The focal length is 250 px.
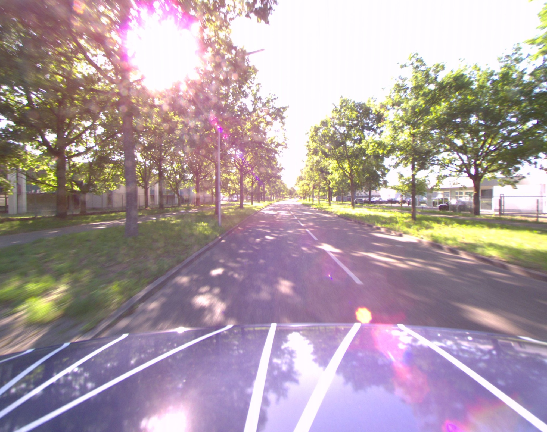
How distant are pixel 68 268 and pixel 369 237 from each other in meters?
9.60

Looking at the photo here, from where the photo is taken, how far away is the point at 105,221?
15185 millimetres

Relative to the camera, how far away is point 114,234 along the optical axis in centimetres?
967

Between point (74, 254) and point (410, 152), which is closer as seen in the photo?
point (74, 254)

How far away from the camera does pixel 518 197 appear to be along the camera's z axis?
31.1 meters

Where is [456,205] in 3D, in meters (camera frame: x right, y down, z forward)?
(19.26, -1.16, 25.87)

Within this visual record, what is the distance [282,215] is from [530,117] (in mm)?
17176

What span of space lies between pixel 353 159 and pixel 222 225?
1527 cm

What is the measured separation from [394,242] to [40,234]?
14.1 meters

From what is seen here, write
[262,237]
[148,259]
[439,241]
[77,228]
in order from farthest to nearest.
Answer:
[77,228]
[262,237]
[439,241]
[148,259]

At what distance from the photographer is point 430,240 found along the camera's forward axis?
28.3ft

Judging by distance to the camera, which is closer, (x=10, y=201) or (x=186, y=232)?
(x=186, y=232)

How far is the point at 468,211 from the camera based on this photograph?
86.6 feet

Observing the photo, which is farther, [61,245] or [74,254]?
[61,245]

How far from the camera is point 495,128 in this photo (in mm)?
14582

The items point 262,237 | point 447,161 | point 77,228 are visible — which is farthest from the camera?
point 447,161

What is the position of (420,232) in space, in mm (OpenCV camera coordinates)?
(6246, 694, 10492)

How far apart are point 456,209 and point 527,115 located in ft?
45.7

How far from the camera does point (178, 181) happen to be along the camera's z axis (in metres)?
41.0

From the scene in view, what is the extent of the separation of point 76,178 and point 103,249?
15463mm

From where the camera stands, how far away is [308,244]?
8569 millimetres

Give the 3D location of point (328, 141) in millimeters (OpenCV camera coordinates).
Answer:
(5099, -6824, 22165)

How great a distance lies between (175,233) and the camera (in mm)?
10291
